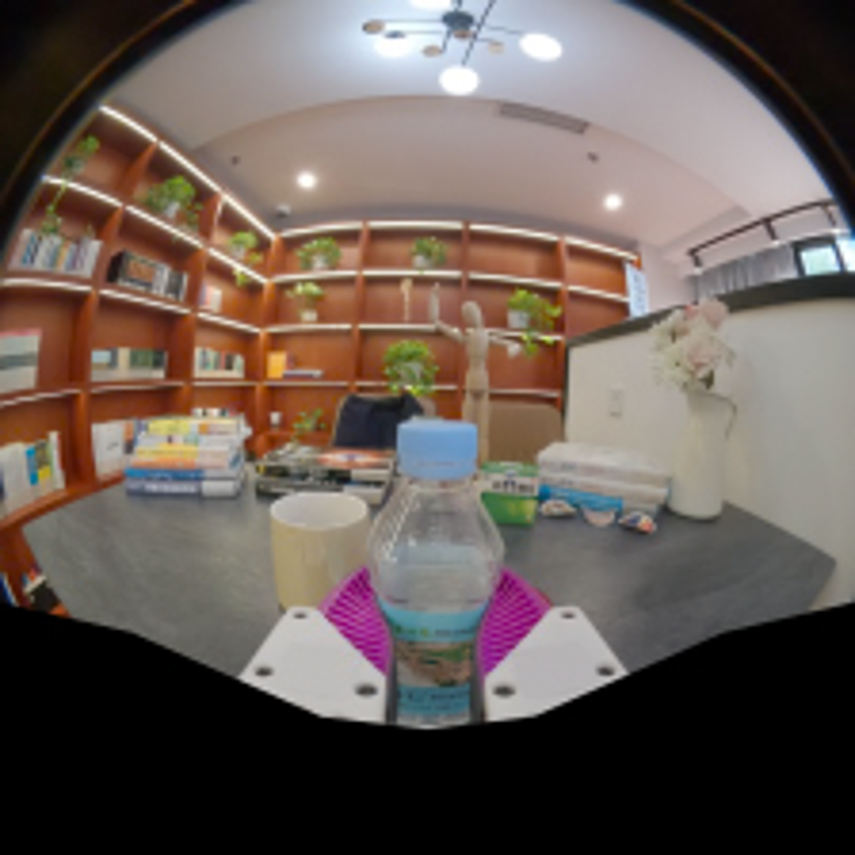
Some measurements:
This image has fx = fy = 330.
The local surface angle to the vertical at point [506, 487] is 3°.
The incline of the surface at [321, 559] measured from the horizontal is 87°.
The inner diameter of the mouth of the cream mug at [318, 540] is 0.07 m.
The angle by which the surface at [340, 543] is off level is 88°.
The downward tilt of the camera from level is 7°.
